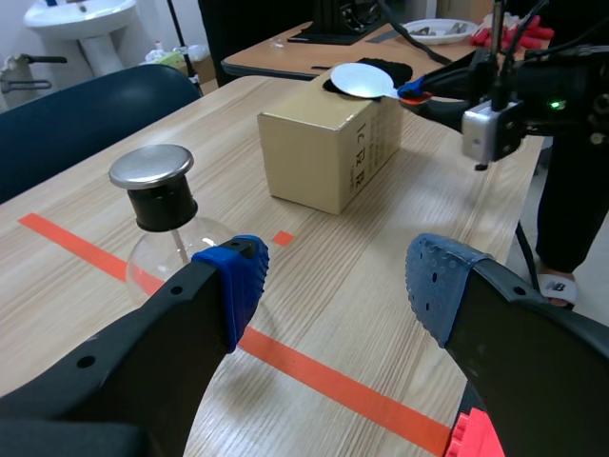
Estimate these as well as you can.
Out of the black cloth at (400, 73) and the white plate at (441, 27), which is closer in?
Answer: The black cloth is closer.
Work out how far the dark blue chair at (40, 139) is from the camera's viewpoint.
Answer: That's 57.4 cm.
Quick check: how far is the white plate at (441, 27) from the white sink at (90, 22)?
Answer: About 187.7 cm.
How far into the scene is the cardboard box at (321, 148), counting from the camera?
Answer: About 37.4 cm.
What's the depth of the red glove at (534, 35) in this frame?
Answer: Estimated at 81.3 cm.
